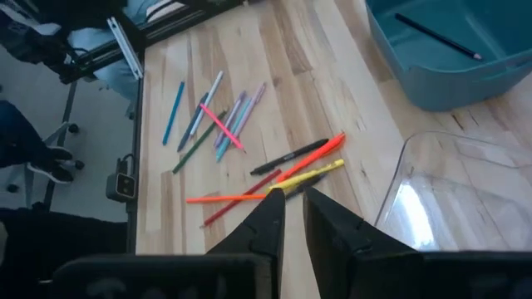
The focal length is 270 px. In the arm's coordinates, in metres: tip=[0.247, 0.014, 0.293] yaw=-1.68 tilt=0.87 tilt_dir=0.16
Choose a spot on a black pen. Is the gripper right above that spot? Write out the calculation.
Black pen: pixel (268, 166)
Spot straight below the gripper: (343, 260)
Gap right in the image ≈ -0.104 m
Gap up in the image ≈ 0.154 m
Image right, in the arm's axes = (cos(yaw), sin(yaw)) = (cos(-1.68), sin(-1.68)) = (-0.109, -0.994)
Image up, in the arm's axes = (-sin(yaw), cos(yaw)) = (0.994, -0.109)
Move = gap right × image right + gap up × image up = -0.104 × (-0.109, -0.994) + 0.154 × (0.994, -0.109) = (0.164, 0.087) m
Goal = tip + move = (0.247, 0.014) + (0.164, 0.087) = (0.411, 0.101) m
Distance to move = √(0.164² + 0.087²) = 0.186 m
Lined up (within 0.02 m)? 0.186 ≥ 0.02, so no
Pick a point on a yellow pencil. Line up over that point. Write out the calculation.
Yellow pencil: pixel (296, 179)
Spot straight below the gripper: (343, 260)
Gap right in the image ≈ -0.058 m
Gap up in the image ≈ 0.122 m
Image right, in the arm's axes = (cos(yaw), sin(yaw)) = (cos(-1.68), sin(-1.68)) = (-0.109, -0.994)
Image up, in the arm's axes = (-sin(yaw), cos(yaw)) = (0.994, -0.109)
Move = gap right × image right + gap up × image up = -0.058 × (-0.109, -0.994) + 0.122 × (0.994, -0.109) = (0.128, 0.044) m
Goal = tip + move = (0.247, 0.014) + (0.128, 0.044) = (0.375, 0.058) m
Distance to move = √(0.128² + 0.044²) = 0.135 m
Lined up to begin with (within 0.02 m)? 0.135 ≥ 0.02, so no
